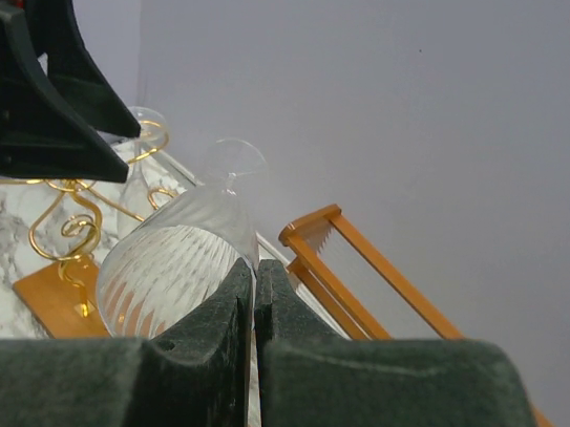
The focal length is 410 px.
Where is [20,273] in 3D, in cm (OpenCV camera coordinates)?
(-44.9, 10.1, 68.5)

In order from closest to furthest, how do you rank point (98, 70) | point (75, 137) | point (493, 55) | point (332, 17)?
point (75, 137)
point (98, 70)
point (493, 55)
point (332, 17)

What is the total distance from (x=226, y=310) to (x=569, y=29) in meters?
0.535

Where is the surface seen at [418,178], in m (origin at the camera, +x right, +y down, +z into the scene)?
(0.204, -0.053, 0.637)

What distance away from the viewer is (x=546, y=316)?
0.599 m

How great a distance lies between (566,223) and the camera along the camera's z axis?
0.533 metres

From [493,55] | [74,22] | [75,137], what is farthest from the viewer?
[493,55]

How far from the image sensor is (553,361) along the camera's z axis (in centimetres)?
62.1

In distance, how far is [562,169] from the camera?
51.2 cm

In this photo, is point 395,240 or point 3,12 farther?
point 395,240

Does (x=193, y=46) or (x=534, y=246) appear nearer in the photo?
(x=534, y=246)

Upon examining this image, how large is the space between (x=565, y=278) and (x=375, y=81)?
0.379 meters

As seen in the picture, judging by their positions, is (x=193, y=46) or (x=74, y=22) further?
(x=193, y=46)

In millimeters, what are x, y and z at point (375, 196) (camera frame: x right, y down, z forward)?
(151, -28, 699)

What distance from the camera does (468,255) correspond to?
63.6cm

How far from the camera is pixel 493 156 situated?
0.556 m

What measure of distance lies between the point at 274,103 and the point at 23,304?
540 mm

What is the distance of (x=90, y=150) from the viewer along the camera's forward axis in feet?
0.892

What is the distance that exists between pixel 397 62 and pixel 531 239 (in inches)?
12.09

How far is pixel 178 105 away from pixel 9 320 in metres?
0.534

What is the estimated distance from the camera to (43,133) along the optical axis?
257 millimetres

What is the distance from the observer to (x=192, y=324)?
0.283 ft

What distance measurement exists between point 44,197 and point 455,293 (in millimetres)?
785
